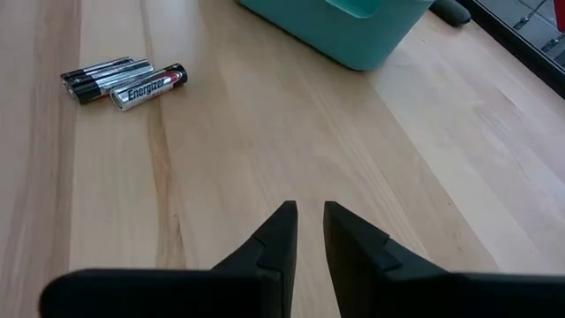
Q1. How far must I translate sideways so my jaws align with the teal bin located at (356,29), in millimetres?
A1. Right 49 millimetres

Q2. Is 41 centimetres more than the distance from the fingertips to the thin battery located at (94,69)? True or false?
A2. True

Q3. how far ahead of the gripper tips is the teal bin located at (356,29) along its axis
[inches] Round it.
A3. About 7 inches

